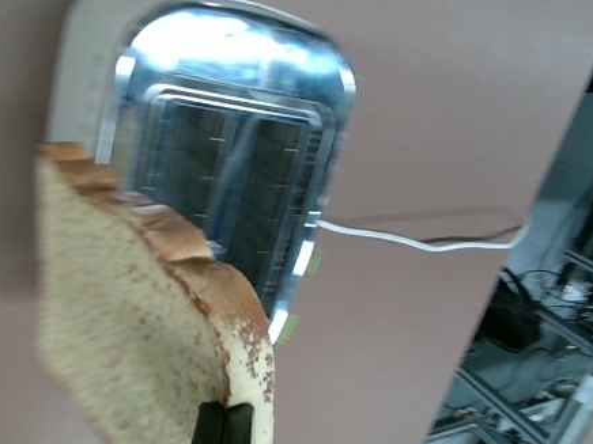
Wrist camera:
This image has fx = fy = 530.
Give the depth of the point at column 140, row 171 relative to the camera. In meters, please. Roughly is fine. Just the number.
0.28
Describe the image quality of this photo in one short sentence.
The photo is somewhat soft and blurry, with bright glare on the shiny metal.
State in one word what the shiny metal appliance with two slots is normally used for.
Toasting
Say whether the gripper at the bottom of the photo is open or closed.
Closed on an object
